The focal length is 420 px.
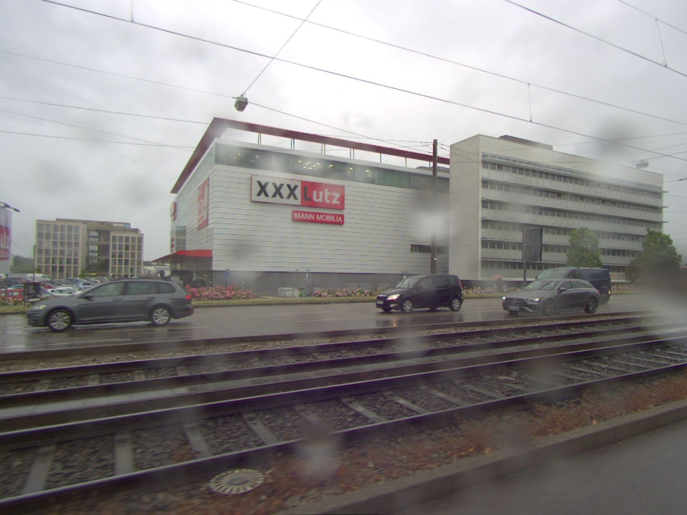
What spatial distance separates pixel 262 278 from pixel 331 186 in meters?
21.1

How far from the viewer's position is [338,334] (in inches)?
422

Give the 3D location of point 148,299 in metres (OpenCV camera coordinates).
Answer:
(-5.99, 1.25, 12.90)

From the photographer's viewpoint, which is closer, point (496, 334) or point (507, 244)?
point (496, 334)

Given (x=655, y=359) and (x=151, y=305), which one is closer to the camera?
(x=655, y=359)

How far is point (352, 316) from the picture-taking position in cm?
1503

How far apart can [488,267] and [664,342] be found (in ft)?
224

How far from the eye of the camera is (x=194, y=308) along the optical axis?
1357 centimetres

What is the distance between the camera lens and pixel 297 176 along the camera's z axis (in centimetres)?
7710

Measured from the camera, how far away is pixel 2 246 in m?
27.9

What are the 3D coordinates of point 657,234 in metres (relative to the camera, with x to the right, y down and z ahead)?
(37.48, -2.70, 50.92)

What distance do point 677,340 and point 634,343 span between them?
5.27 feet

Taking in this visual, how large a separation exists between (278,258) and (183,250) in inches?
628

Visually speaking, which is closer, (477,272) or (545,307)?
(545,307)

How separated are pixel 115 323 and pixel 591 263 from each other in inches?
1890

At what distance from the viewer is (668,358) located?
27.8 feet

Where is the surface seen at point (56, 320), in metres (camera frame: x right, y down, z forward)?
(-8.01, 1.69, 11.72)

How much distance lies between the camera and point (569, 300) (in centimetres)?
1708

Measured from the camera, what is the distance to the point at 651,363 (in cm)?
798

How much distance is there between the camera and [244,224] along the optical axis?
72.3 metres

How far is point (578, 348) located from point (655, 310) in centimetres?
1175

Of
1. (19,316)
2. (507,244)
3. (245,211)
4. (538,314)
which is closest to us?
(538,314)

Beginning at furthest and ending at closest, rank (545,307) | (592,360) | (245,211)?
1. (245,211)
2. (545,307)
3. (592,360)
